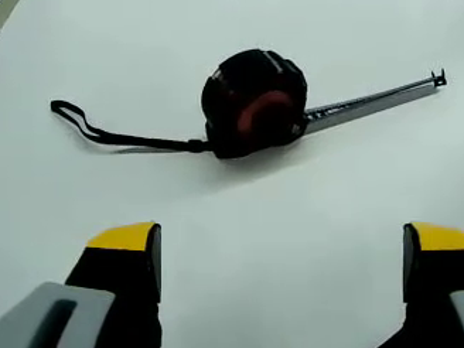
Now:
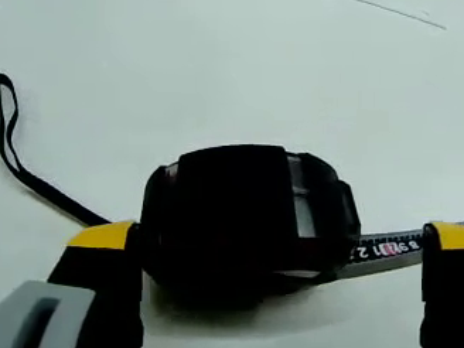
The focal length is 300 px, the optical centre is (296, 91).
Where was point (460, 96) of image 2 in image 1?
[359, 30]
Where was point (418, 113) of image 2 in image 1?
[329, 46]
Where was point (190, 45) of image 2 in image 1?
[171, 48]
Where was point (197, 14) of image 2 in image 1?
[164, 30]
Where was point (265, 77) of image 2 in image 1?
[225, 51]
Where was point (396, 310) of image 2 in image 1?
[356, 143]
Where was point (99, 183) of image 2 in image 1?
[159, 129]
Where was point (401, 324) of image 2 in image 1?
[363, 150]
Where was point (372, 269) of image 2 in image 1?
[331, 125]
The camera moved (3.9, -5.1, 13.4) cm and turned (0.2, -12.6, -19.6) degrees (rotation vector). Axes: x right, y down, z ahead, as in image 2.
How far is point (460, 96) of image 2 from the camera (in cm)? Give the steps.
In image 1: (359, 30)
Lens distortion: too large to triangulate
Estimated depth ≈ 34.1 cm
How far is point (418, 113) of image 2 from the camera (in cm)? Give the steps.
In image 1: (329, 46)
Lens distortion: too large to triangulate
Estimated depth ≈ 28.1 cm
